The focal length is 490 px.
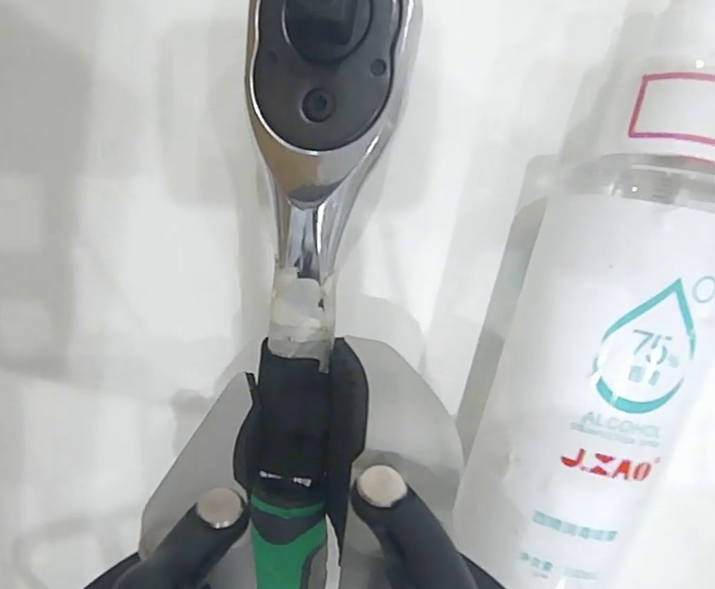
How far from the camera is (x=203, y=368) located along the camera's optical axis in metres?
0.138

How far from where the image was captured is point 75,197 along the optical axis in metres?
0.131

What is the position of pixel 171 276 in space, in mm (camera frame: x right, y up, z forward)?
(-51, 5, 133)

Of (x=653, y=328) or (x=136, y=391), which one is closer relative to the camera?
(x=653, y=328)

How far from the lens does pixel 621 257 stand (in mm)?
91

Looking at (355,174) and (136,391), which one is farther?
(136,391)

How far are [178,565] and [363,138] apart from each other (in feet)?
0.249

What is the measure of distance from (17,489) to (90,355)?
0.058m

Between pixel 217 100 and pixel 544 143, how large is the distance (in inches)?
3.13

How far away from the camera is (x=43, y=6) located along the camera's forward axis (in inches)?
4.82

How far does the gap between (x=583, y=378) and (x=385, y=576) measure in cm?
5.1

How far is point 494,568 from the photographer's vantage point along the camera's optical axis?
106 mm

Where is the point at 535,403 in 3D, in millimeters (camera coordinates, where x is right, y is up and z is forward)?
(36, -22, 101)

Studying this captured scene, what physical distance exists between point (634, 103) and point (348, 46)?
0.053 m

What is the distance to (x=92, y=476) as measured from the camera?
0.147 m

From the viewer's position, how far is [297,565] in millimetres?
108

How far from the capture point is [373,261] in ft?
0.423

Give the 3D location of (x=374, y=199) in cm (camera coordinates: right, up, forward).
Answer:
(0.4, 2.3, 12.6)

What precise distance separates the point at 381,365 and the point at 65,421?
0.105 metres

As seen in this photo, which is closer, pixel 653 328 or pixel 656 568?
pixel 653 328

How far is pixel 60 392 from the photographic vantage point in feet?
0.466
